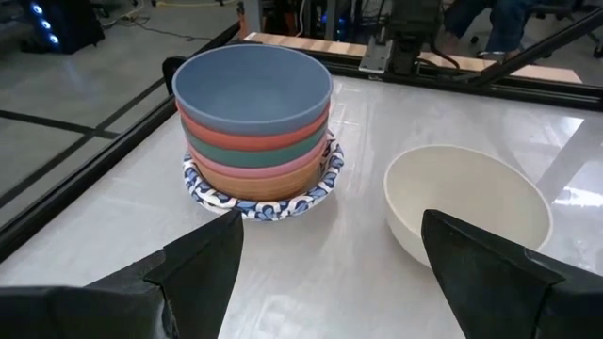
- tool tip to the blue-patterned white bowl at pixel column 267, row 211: 21 cm
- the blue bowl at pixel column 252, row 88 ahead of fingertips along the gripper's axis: 28 cm
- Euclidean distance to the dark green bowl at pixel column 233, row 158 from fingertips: 19 cm
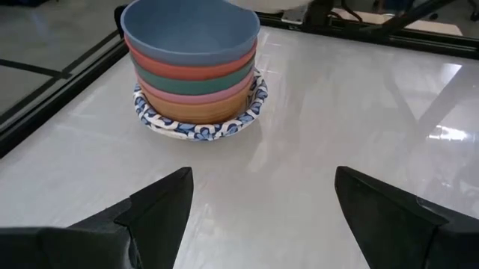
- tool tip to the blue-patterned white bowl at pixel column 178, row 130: 21 cm
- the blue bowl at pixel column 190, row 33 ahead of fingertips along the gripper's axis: 27 cm
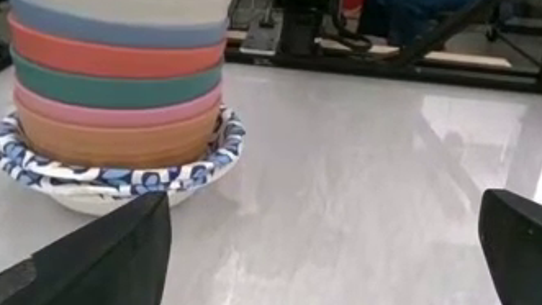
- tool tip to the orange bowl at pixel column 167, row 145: 29 cm
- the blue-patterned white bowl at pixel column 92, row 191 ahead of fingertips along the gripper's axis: 23 cm
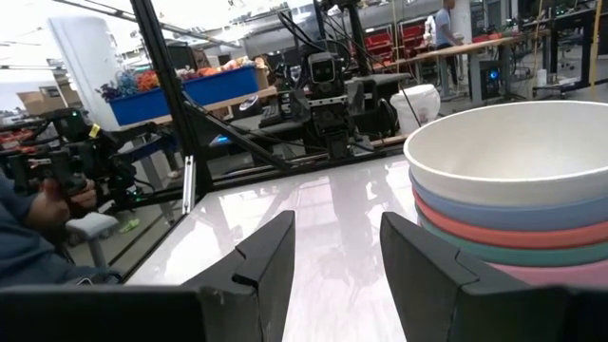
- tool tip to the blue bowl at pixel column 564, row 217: 15 cm
